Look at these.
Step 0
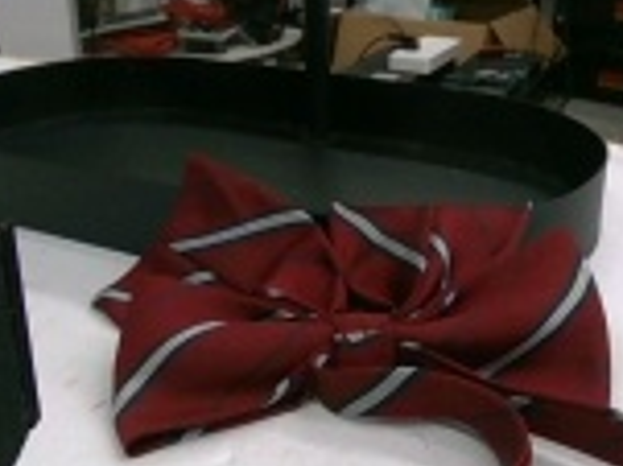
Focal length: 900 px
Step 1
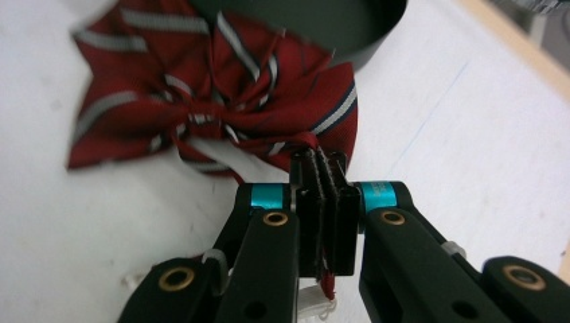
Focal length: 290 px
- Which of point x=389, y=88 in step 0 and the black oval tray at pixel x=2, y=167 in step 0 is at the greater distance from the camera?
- point x=389, y=88 in step 0
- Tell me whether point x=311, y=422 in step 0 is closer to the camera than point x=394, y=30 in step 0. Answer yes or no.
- yes
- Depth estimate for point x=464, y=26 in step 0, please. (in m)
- about 2.644 meters
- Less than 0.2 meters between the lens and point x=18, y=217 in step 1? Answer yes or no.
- yes
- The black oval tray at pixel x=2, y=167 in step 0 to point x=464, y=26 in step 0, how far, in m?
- about 2.449 meters
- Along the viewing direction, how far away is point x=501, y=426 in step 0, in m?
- about 0.207 meters
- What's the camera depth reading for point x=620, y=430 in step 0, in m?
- about 0.197 meters
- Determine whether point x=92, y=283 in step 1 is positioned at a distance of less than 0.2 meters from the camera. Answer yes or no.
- yes
